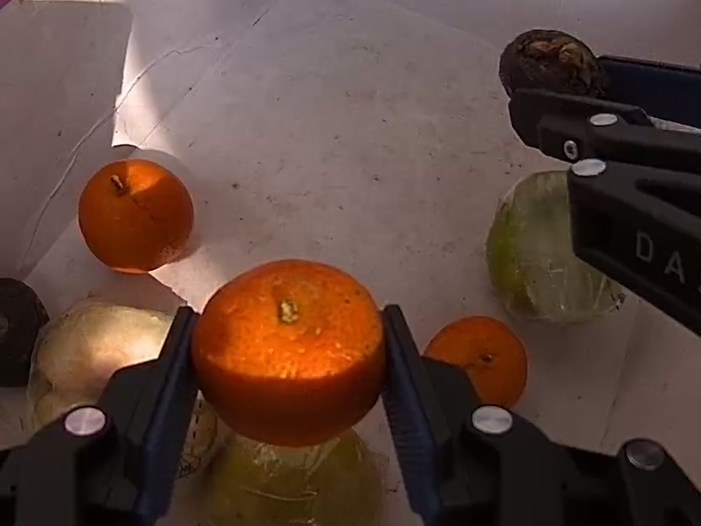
| required jaw opening for the small orange fruit at (133,206) | 4.4 centimetres |
